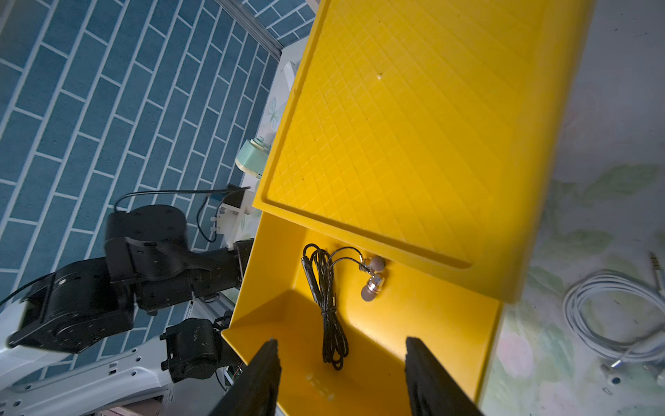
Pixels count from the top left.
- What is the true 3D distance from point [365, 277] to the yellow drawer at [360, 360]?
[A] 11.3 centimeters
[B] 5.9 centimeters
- [B] 5.9 centimeters
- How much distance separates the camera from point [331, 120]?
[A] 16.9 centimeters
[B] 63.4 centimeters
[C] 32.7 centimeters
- [A] 16.9 centimeters
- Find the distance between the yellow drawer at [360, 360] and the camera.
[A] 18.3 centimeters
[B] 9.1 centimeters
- [A] 18.3 centimeters
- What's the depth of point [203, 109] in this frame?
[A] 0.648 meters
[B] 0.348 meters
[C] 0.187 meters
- [A] 0.648 meters
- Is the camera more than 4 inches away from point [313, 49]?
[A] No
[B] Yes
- [B] Yes
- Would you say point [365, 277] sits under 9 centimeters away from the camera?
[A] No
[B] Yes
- [A] No
